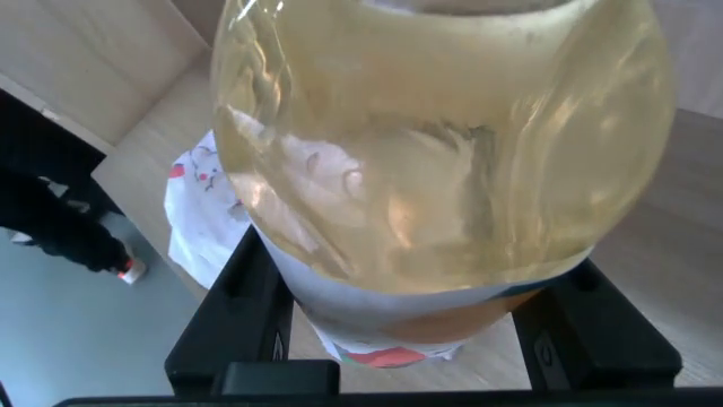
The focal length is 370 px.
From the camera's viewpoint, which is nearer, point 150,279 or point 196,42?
point 196,42

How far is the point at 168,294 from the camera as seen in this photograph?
1424 millimetres

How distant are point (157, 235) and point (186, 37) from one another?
1.300ft

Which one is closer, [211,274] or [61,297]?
[211,274]

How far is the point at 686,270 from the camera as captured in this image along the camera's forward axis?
31.8 centimetres

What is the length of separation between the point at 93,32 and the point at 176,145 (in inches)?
8.77

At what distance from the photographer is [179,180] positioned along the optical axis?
417 millimetres

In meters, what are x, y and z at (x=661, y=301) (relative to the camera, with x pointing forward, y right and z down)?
(0.314, 0.253, 0.085)

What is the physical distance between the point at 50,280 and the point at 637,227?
214.0 centimetres

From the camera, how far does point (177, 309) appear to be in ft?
4.520

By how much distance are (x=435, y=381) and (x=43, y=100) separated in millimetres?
739

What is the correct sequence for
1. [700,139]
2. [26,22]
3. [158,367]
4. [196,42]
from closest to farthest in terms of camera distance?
[700,139] → [26,22] → [196,42] → [158,367]

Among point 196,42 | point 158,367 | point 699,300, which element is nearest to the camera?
point 699,300

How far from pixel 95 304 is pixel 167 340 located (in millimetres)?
435

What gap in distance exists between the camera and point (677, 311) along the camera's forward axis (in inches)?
12.08

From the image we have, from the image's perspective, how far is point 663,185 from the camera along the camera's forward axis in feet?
1.171

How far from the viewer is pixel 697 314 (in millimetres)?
301

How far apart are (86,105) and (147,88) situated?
4.16 inches

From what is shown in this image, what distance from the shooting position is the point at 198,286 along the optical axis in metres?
0.483

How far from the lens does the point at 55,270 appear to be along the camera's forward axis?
166.6 centimetres

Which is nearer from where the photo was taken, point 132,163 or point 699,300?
point 699,300

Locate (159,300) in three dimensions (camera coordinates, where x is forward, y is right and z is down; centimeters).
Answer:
(142.1, -78.8, 38.2)

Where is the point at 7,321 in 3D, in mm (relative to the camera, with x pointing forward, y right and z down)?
(1590, -1548, 523)
